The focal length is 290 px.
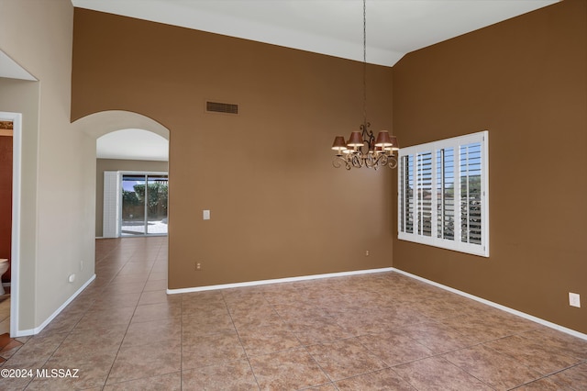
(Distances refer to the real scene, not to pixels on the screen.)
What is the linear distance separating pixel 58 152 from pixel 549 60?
228 inches

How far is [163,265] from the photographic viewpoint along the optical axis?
6074 millimetres

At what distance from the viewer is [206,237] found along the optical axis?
441 cm

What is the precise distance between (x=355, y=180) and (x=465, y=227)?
191 centimetres

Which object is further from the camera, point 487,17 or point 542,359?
point 487,17

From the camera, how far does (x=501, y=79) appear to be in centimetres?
376

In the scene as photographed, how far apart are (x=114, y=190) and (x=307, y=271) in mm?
8640

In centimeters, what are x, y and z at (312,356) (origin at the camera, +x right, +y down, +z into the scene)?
(17, 145, 264)

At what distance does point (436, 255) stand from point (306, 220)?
7.05ft

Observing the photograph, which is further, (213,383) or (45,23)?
(45,23)

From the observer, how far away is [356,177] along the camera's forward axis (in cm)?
535

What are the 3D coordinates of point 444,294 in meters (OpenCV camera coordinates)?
(2.23, 1.46, 4.32)

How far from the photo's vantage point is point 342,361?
2.57 meters

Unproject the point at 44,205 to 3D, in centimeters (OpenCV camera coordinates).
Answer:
(-269, 10, 315)

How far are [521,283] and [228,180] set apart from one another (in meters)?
4.12

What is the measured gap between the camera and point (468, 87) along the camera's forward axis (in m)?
4.18

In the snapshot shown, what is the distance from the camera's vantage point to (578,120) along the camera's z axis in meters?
3.05

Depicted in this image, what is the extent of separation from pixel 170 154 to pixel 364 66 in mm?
3660

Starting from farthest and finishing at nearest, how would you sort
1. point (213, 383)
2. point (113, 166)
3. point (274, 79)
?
point (113, 166), point (274, 79), point (213, 383)

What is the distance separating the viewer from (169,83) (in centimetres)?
425

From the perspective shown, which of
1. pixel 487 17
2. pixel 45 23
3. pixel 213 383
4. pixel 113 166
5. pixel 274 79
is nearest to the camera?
pixel 213 383

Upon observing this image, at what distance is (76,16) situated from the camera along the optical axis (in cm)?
387

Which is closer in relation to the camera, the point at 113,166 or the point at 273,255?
the point at 273,255
